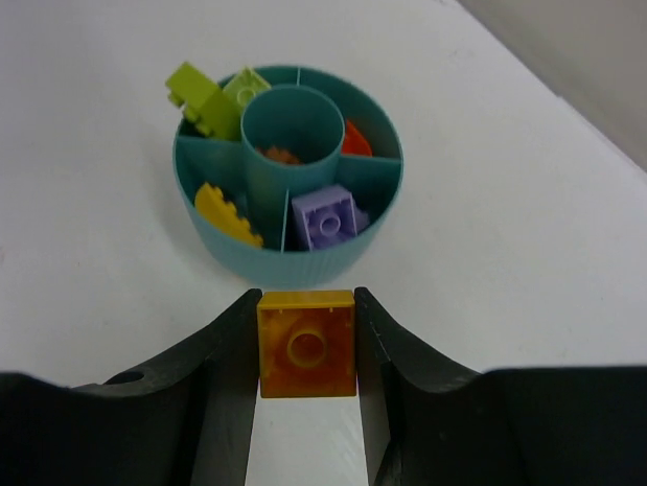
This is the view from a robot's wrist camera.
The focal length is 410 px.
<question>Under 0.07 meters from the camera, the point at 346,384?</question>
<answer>no</answer>
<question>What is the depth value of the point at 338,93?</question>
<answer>30.6 centimeters</answer>
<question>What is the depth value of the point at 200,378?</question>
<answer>7.4 centimeters</answer>
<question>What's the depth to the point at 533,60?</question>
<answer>48.4 centimeters</answer>
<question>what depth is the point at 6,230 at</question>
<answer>31.9 centimeters</answer>
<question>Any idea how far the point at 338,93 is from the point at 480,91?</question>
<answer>21.5 centimeters</answer>
